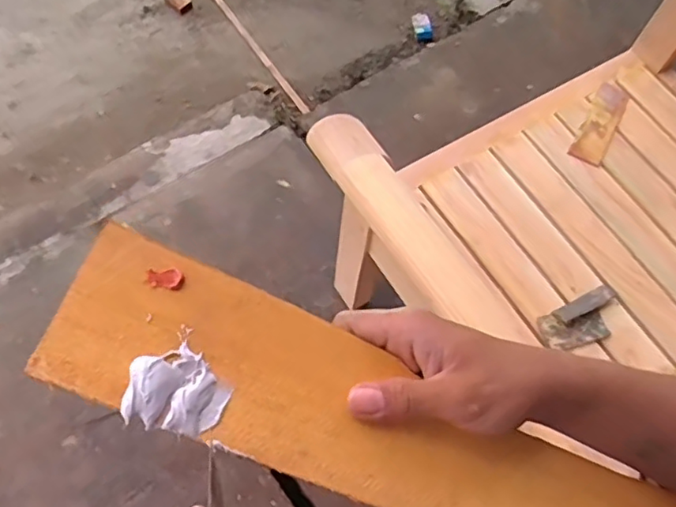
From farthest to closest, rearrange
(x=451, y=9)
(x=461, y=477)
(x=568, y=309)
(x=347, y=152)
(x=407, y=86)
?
(x=451, y=9), (x=407, y=86), (x=568, y=309), (x=347, y=152), (x=461, y=477)

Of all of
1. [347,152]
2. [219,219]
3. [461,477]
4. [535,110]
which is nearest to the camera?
[461,477]

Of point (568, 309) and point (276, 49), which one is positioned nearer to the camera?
point (568, 309)

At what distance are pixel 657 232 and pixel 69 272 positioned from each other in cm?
128.7

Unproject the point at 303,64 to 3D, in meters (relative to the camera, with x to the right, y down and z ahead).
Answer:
(-0.109, -0.593, 1.931)

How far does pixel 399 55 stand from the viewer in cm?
206.5

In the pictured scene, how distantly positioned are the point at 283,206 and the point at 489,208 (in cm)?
62.7

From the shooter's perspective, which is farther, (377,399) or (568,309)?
(568,309)

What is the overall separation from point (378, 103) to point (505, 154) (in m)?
0.645

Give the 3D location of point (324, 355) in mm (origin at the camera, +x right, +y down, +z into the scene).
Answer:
(-7, 53, 306)

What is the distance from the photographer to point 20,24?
6.736ft

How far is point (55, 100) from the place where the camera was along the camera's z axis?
6.228ft

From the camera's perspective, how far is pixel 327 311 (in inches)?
57.47

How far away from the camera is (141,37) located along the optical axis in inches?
79.41

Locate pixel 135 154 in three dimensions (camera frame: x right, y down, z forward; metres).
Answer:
(-0.532, -0.259, 1.592)

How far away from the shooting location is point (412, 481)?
302mm

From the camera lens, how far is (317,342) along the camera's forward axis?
1.006 feet

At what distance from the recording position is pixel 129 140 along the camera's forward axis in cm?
181.6

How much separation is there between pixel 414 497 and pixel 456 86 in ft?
5.469

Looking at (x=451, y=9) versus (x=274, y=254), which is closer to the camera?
(x=274, y=254)

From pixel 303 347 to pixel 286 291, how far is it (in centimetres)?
122.9

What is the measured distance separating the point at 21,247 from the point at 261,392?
55.29 inches

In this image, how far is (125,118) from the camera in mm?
1869
